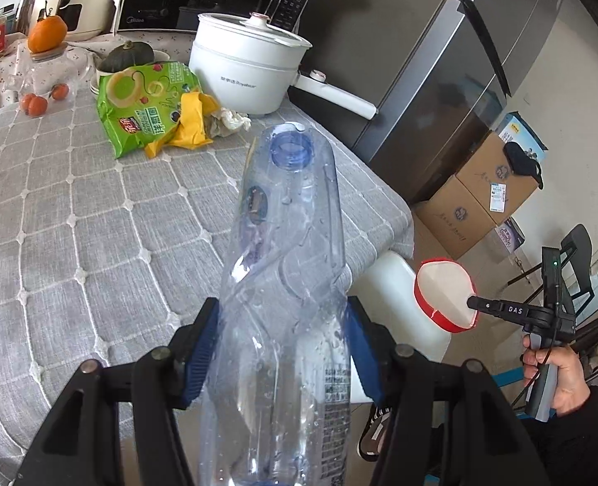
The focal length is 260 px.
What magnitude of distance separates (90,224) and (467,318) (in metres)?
0.490

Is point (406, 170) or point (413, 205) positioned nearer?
point (406, 170)

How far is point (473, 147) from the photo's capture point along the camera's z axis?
36.57 inches

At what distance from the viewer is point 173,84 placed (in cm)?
31.5

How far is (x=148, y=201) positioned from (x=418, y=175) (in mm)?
969

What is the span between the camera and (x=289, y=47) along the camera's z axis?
340 mm

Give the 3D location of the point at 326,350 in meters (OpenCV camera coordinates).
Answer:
(0.012, 0.043, 0.095)

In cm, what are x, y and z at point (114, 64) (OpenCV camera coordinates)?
(-31.2, -31.1, 26.9)

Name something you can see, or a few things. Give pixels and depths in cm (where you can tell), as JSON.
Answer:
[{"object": "tabletop", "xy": [84, 235], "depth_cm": 19.0}, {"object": "green snack bag", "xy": [142, 101], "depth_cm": 28.2}, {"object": "big clear plastic bottle", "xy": [287, 268]}, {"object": "white pot", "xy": [246, 72], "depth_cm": 35.9}]

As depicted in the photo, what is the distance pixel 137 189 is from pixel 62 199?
0.326 feet

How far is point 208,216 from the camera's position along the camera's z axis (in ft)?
0.912

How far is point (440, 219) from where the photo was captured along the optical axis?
111.6cm

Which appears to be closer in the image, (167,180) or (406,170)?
(167,180)

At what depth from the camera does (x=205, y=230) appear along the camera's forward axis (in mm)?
263

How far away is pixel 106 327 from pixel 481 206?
4.255ft

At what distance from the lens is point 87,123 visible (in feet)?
0.897

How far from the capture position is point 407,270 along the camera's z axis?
0.464 m

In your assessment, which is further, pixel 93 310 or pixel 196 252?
pixel 196 252
